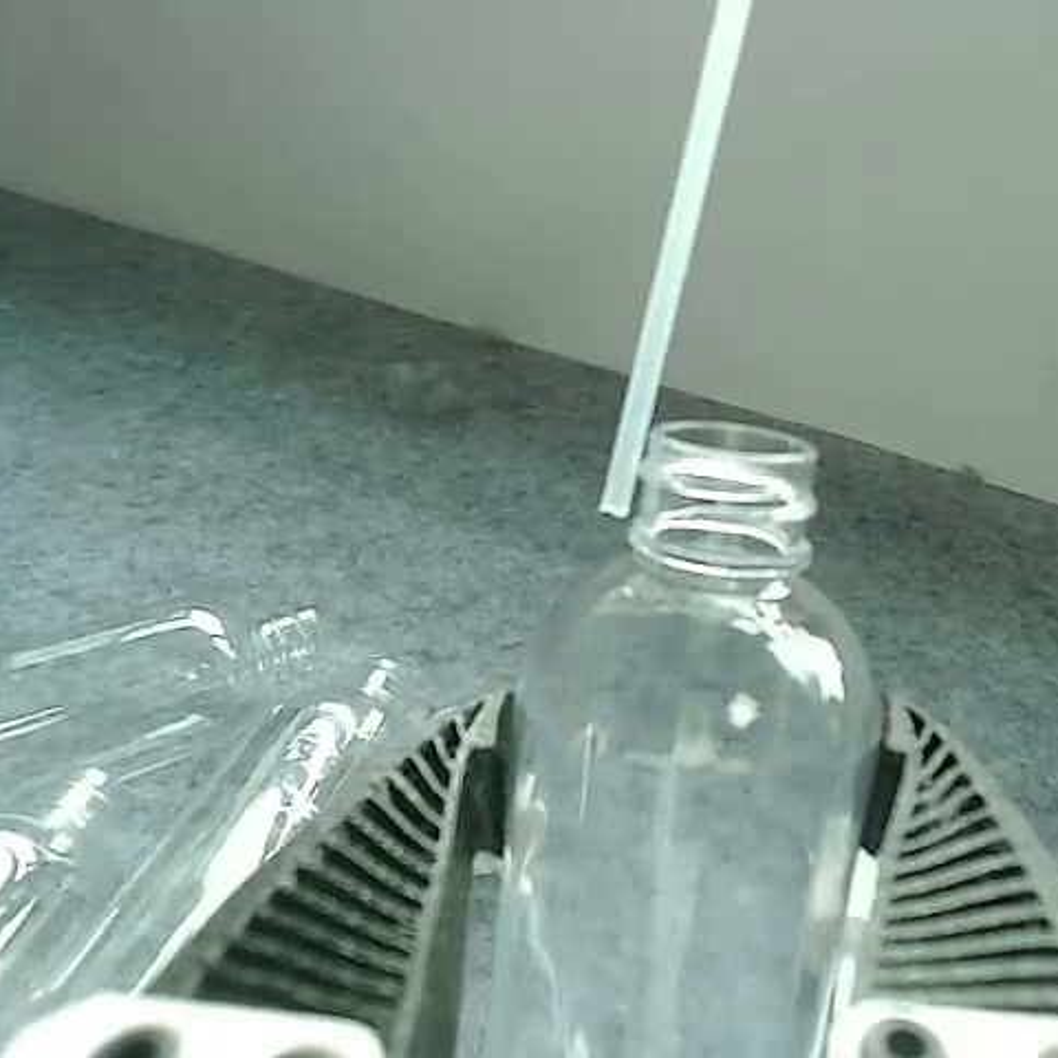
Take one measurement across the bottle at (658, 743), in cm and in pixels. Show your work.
Real size ≈ 4.1 cm
Opposite edges: (517, 731), (872, 763)
Size in the image = √((872 - 517)² + (763 - 731)²) = 356 px
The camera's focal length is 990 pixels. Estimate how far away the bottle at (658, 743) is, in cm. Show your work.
Distance = focal length × real size / size in the image = 990 × 4.1 / 356 = 11.4 cm
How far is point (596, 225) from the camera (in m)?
0.47
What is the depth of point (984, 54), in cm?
37.6
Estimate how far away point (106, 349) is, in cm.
44.6
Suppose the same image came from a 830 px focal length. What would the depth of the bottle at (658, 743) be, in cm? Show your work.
Distance = focal length × real size / size in the image = 830 × 4.1 / 356 = 9.6 cm
